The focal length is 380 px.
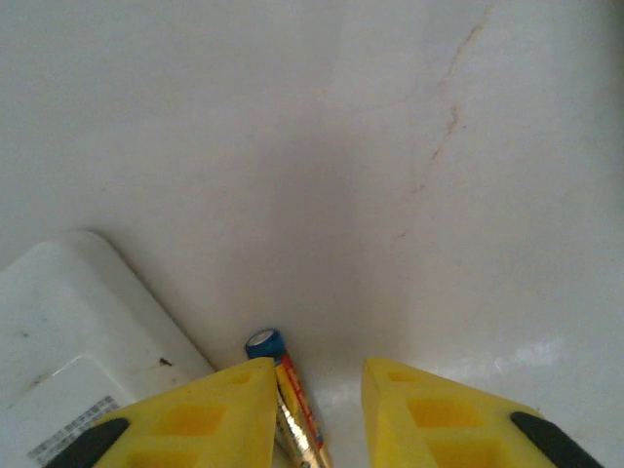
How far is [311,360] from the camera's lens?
105mm

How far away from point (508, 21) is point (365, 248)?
64mm

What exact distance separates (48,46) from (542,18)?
0.119 meters

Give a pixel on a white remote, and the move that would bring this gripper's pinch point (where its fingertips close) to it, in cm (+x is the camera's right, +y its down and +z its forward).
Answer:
(58,370), offset (-6.1, -0.3, -0.5)

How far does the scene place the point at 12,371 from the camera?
0.089 metres

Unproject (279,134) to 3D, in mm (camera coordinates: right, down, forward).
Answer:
(-8, -25, 95)

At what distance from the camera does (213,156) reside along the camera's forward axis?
0.096 meters

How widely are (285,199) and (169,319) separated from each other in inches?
1.76

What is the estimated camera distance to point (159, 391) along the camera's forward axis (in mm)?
90

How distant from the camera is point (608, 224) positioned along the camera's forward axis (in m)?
0.099

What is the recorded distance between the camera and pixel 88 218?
0.099 m

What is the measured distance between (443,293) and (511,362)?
0.029 meters

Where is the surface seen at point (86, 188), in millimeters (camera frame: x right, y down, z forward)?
(-58, -11, 97)

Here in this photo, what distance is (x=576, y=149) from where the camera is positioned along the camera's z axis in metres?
0.096

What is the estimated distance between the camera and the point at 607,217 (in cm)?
9.9
